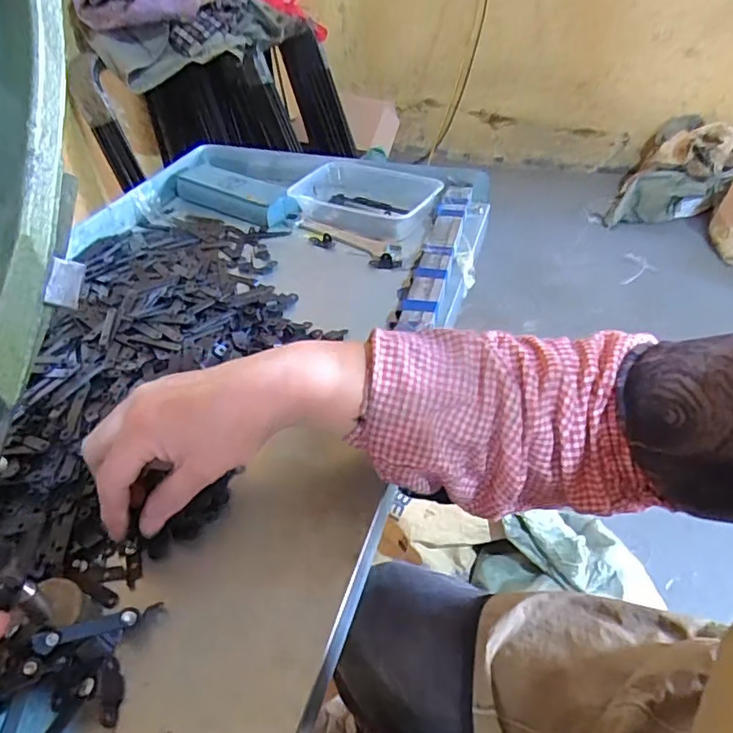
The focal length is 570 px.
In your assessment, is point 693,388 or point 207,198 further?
point 207,198

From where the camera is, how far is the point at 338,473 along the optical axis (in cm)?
39.3

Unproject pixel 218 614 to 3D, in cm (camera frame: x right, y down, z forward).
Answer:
(-8.4, 14.1, 31.9)

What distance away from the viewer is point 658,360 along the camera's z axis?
0.33 meters

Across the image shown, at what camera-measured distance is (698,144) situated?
219.7 centimetres

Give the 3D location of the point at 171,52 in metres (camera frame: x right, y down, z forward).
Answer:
(-0.440, -0.710, 1.284)

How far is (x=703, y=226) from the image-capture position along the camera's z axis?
2.31 metres

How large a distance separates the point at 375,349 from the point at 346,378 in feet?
0.08

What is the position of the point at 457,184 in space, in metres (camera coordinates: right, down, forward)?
(0.110, -0.220, 0.688)

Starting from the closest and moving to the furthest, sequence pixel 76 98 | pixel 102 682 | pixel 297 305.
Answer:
pixel 102 682 → pixel 297 305 → pixel 76 98

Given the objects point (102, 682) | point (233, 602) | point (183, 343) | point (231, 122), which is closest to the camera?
point (102, 682)

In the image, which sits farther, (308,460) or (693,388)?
(308,460)

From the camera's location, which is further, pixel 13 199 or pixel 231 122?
pixel 231 122

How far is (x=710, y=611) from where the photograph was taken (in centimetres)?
112.8

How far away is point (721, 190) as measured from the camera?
2.28m

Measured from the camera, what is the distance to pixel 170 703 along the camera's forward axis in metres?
0.28

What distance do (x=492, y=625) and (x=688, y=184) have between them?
228.5cm

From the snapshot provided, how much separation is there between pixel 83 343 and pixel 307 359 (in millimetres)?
255

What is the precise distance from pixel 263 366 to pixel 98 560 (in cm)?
15.9

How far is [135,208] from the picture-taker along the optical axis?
662 millimetres

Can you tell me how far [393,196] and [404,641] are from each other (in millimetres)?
496

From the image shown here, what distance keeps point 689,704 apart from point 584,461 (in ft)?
0.71

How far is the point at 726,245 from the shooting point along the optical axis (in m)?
2.09
